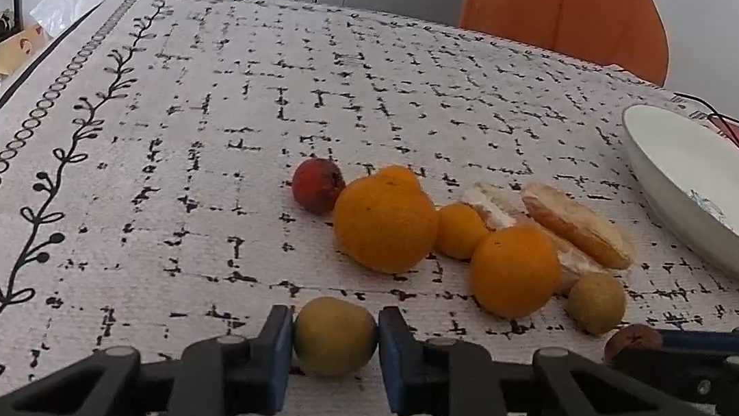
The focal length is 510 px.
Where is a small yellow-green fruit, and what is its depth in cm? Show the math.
Pixel: (334, 329)
Edges: (335, 298), (335, 377)
Size in pixels = 377 − 298 = 79 px
Physical size ≈ 2.4 cm
Depth = focal length × physical size / size in pixels = 510 × 2.4 / 79 = 15.5 cm
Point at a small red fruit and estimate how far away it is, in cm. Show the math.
Pixel: (315, 184)
Edges: (303, 209), (330, 159)
Size in pixels = √((330 − 303)² + (209 − 159)²) = 57 px
Physical size ≈ 2.5 cm
Depth = focal length × physical size / size in pixels = 510 × 2.5 / 57 = 22.4 cm
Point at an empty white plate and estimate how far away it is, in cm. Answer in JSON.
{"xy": [719, 192], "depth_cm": 34.4}
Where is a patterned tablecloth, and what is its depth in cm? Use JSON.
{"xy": [206, 123], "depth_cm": 26.6}
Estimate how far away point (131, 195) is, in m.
0.210
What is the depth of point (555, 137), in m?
0.343
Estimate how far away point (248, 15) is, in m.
0.426
